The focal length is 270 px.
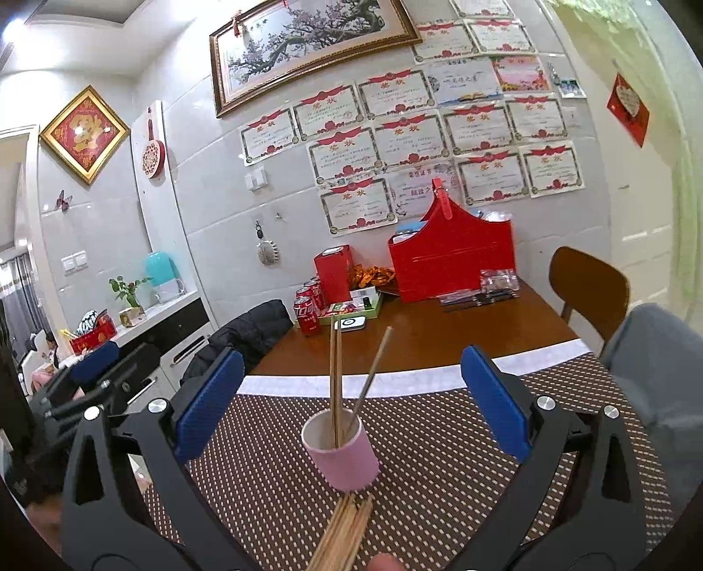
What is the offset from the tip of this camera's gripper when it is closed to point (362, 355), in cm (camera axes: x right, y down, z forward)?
(2.2, 17.4, 52.6)

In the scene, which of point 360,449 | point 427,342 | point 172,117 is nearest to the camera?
point 360,449

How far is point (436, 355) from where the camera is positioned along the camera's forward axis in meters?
0.561

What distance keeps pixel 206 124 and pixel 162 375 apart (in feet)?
4.081

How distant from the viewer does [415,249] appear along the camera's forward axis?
2.733 ft

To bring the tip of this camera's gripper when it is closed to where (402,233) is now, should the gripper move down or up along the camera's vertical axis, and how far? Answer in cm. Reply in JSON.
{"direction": "up", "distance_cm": 16.3}

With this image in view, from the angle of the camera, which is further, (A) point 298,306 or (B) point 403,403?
(A) point 298,306

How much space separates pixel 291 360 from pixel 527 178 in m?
1.043

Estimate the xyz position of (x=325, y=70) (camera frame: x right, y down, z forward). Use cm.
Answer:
(-11.3, -82.6, 88.9)

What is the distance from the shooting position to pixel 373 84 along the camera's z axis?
874 mm

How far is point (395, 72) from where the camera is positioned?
838 millimetres

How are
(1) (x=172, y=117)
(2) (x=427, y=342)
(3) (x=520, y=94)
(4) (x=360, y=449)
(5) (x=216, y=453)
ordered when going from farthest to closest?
(1) (x=172, y=117) → (3) (x=520, y=94) → (2) (x=427, y=342) → (5) (x=216, y=453) → (4) (x=360, y=449)

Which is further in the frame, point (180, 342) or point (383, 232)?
point (180, 342)

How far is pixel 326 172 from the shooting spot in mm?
1026

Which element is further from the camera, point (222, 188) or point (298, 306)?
point (222, 188)

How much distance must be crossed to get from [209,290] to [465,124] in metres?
1.475

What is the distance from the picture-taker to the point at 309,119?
97.2 cm

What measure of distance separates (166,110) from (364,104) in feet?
3.889

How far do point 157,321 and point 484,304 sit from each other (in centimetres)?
136.3

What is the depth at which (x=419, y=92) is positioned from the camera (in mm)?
845

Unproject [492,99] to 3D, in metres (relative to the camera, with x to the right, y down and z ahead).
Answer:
(0.535, -0.655, 0.782)

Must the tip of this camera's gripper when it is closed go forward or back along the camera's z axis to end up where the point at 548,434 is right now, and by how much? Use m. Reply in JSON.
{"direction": "back", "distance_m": 0.080}

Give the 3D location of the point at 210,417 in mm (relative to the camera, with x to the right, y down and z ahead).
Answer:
(-50, 52, 75)

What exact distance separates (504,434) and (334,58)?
121.1 cm

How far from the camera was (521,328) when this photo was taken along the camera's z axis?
0.540m

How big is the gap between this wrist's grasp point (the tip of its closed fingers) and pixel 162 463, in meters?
0.101

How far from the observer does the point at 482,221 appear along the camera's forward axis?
74.7 cm
